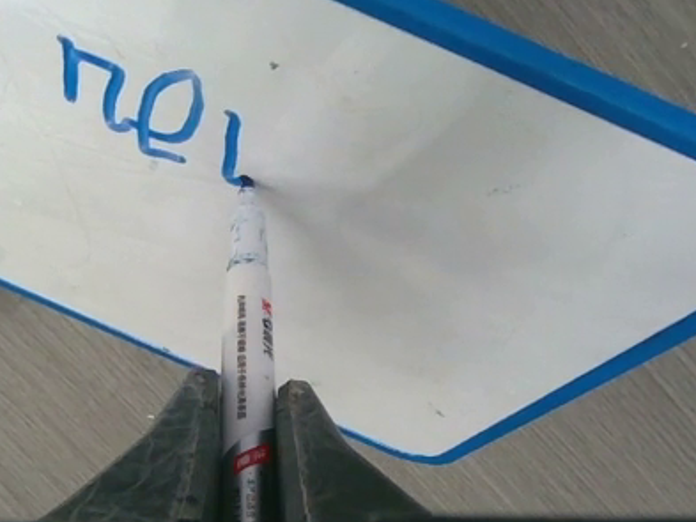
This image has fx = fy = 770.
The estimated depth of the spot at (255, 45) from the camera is 6 in.
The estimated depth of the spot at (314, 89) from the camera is 6 in.
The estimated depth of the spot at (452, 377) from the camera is 10 in.
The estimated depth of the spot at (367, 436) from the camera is 12 in.
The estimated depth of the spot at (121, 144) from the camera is 8 in.
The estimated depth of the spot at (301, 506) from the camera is 3 in.
